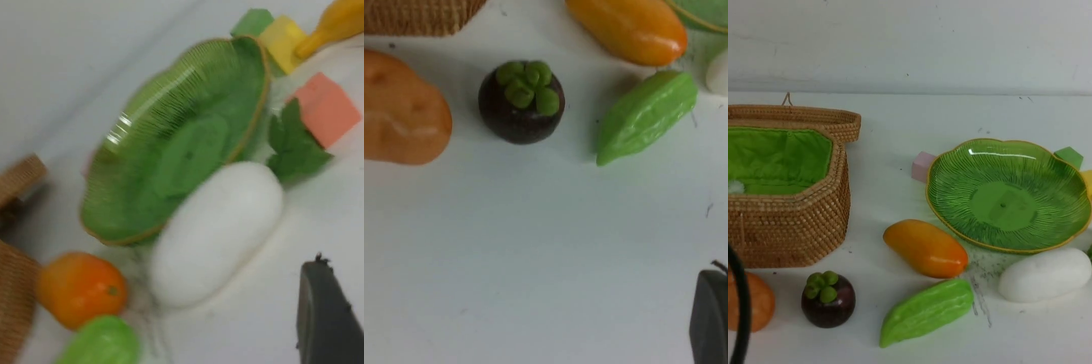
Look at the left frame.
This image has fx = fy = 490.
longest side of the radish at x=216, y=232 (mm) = 132
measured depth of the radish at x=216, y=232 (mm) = 341
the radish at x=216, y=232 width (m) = 0.06
